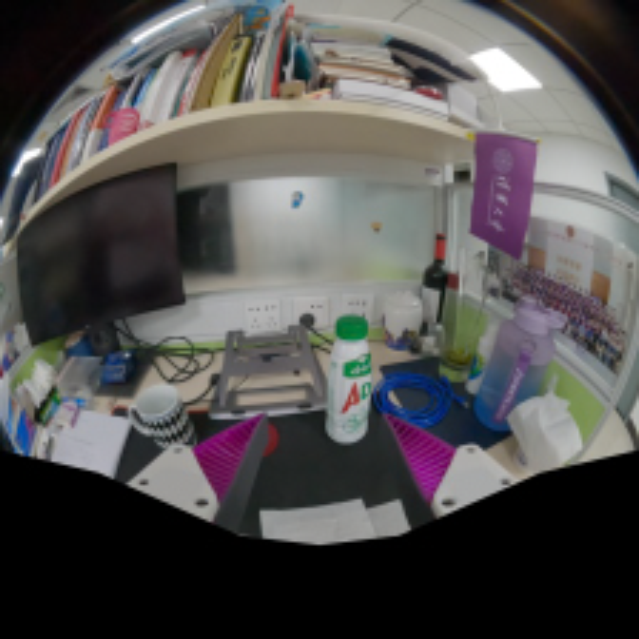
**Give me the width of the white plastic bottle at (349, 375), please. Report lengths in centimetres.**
Around 5.2 centimetres across.

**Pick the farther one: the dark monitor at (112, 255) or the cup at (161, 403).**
I'd go with the dark monitor.

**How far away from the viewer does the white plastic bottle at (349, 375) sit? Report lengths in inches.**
Roughly 12.0 inches from the viewpoint.

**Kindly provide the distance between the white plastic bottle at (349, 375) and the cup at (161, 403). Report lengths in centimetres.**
30.5 centimetres

